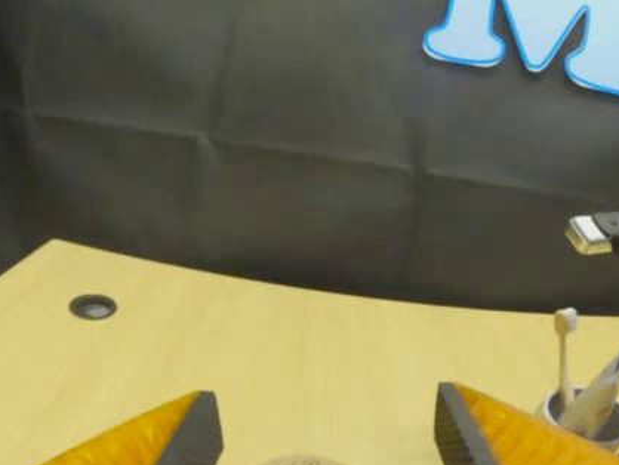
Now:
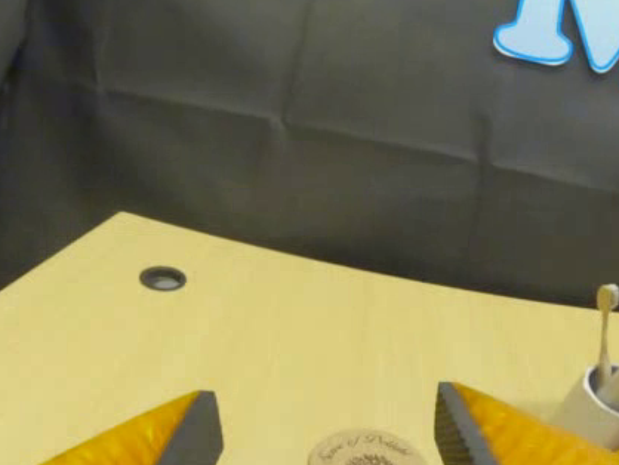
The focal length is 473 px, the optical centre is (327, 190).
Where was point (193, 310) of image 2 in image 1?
[125, 336]
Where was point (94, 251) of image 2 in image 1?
[27, 279]
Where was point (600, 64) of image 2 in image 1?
[535, 63]
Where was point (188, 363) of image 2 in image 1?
[123, 390]
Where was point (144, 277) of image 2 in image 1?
[75, 306]
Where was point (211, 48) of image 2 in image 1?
[135, 66]
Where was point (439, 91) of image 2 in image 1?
[367, 99]
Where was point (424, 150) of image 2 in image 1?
[356, 161]
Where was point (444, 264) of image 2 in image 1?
[386, 276]
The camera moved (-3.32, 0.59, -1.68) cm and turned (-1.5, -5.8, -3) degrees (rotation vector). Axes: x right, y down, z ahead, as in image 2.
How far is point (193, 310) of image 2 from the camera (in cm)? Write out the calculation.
In image 1: (125, 336)
Lens distortion: too large to triangulate
Estimated depth: about 51.8 cm
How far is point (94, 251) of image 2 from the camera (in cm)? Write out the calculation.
In image 1: (27, 279)
Lens distortion: too large to triangulate
Estimated depth: about 59.0 cm
